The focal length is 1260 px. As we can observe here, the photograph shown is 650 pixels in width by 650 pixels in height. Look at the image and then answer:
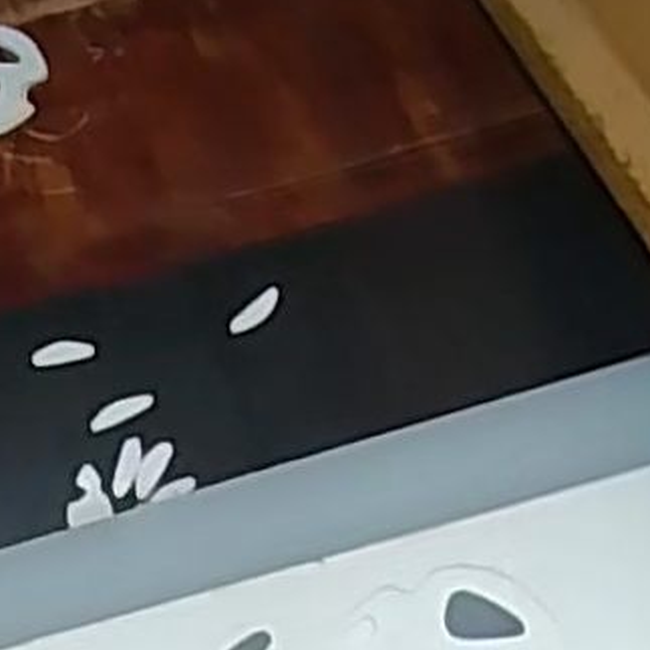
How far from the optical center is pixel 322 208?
2.181ft

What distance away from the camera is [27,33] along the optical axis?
2.409 ft

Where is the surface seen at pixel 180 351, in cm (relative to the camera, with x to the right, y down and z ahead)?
(-7.1, 1.3, 61.4)

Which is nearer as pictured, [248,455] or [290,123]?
[248,455]

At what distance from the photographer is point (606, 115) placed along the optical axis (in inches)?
23.23

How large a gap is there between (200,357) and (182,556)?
0.117 m

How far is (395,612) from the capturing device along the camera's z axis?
0.522m

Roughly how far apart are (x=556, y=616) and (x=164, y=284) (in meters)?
0.249

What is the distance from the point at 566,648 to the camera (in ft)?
1.702

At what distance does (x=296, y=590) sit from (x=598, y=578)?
5.01 inches

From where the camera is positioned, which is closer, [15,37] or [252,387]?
[252,387]

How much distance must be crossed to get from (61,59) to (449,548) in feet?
1.212

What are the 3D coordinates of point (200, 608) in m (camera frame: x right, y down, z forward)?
(-0.052, 0.117, 0.518)

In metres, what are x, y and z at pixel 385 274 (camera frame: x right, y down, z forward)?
(0.029, -0.025, 0.631)

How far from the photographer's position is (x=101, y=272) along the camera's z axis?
0.642m

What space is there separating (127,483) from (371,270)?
6.39 inches

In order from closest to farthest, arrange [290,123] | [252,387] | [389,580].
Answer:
1. [389,580]
2. [252,387]
3. [290,123]

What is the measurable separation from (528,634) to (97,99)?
373 mm

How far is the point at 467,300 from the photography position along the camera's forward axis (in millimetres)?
611

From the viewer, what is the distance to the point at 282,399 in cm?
59.0

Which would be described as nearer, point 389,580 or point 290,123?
point 389,580

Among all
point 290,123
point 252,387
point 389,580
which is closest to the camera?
point 389,580

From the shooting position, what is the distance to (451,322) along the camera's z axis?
605 millimetres
